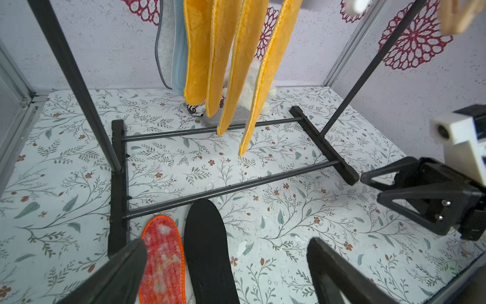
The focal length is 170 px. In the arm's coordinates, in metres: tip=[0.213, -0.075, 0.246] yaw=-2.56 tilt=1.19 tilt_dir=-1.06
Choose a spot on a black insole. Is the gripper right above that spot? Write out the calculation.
Black insole: pixel (205, 231)
Spot straight below the gripper: (205, 286)
Offset right in the image ≈ -0.010 m
Offset up in the image ≈ 0.076 m
Image right, in the arm's axes = (cos(yaw), sin(yaw)) = (cos(-2.56), sin(-2.56)) = (-0.836, -0.549)
Image up, in the arm's axes = (-sin(yaw), cos(yaw)) = (0.549, -0.836)
Move = offset right × image right + offset up × image up = -0.010 × (-0.836, -0.549) + 0.076 × (0.549, -0.836) = (0.050, -0.058) m
Goal = tip + move = (0.213, -0.075) + (0.050, -0.058) = (0.263, -0.133) m
Distance to move = √(0.050² + (-0.058)²) = 0.077 m
Lined up (within 0.02 m)? 0.077 ≥ 0.02, so no
